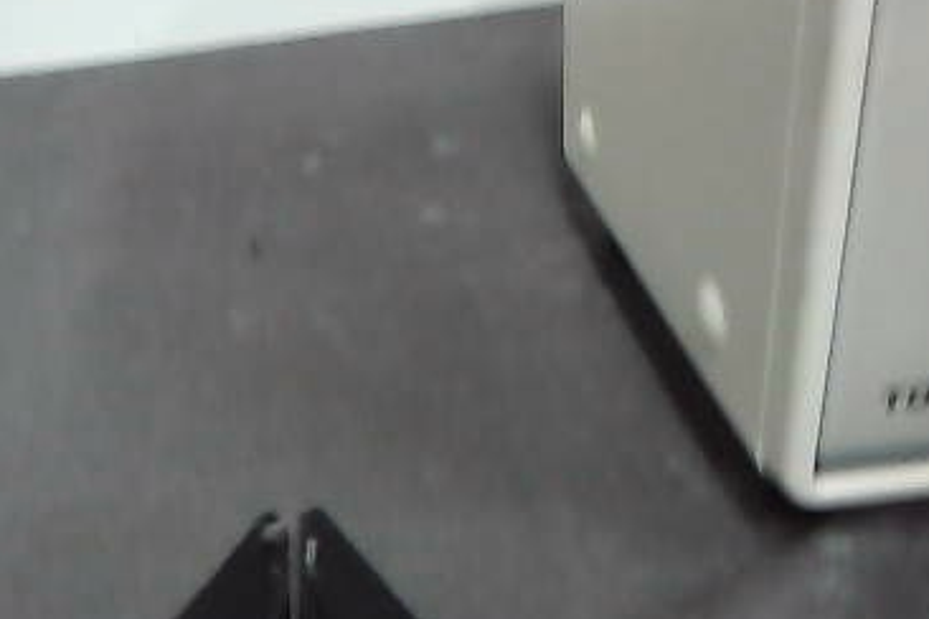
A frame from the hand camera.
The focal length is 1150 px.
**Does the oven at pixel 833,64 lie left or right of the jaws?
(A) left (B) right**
B

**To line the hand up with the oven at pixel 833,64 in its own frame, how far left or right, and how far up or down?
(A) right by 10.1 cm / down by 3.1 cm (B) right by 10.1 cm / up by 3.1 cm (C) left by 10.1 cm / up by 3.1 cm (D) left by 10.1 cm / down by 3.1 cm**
B

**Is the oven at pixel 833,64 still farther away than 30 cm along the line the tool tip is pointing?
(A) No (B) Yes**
A

